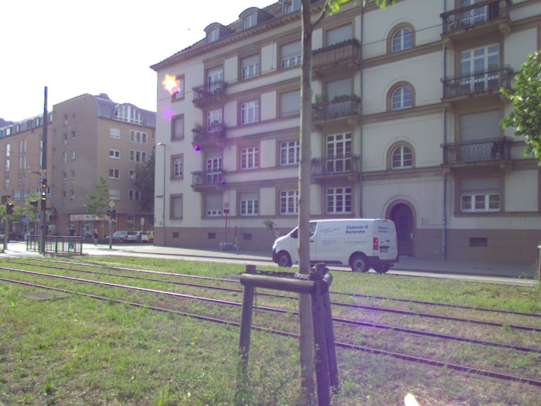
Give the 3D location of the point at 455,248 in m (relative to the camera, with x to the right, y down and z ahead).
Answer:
(9.15, 2.18, 23.80)

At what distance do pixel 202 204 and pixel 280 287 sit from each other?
2379cm

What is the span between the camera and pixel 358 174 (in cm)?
2711

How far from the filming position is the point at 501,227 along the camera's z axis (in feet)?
73.8

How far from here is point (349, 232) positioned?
16689mm

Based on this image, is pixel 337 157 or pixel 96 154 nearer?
pixel 337 157

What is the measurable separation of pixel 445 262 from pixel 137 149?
51466 millimetres

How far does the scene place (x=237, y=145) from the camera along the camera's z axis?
33677 millimetres

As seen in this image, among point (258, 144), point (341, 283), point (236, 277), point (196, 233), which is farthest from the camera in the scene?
point (196, 233)

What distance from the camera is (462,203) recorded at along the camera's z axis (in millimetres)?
23963

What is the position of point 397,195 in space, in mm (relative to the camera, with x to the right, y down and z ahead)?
(6848, -410, 25792)

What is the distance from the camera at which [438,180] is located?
24.5 meters

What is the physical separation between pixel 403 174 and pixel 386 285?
13.7 metres

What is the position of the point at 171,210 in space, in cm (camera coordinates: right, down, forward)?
(-810, 62, 3817)

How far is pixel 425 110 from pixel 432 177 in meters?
3.42

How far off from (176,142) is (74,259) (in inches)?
633

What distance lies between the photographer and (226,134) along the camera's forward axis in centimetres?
3444

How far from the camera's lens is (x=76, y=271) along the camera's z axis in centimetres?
1681

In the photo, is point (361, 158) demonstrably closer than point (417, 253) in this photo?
No

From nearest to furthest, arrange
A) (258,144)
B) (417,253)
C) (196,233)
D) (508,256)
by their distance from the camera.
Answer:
1. (417,253)
2. (508,256)
3. (258,144)
4. (196,233)

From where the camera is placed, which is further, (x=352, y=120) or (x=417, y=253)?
(x=352, y=120)

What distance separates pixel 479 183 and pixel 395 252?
33.6 ft

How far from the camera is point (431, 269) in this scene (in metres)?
20.1
